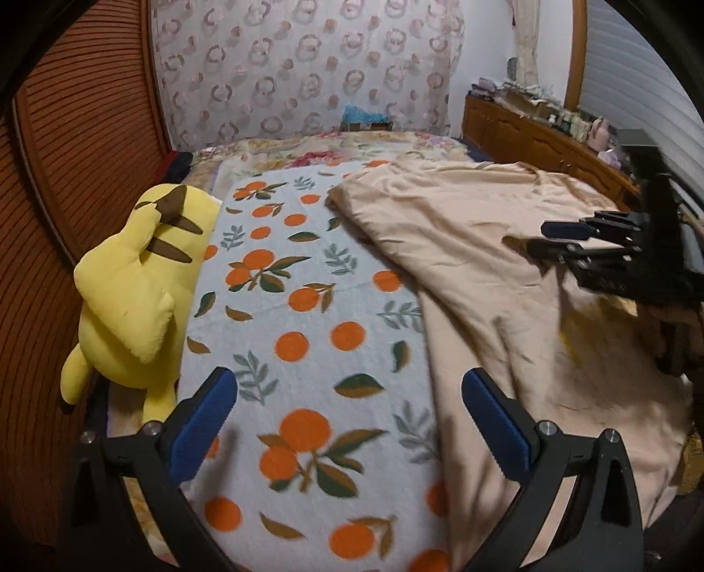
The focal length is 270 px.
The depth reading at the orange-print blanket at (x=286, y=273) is 0.197 metres.
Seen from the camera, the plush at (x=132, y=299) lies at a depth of 0.267 metres.
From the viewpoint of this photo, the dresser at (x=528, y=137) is 1.252 metres away.
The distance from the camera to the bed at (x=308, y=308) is 0.176 metres.
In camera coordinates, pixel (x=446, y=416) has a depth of 0.125 metres.
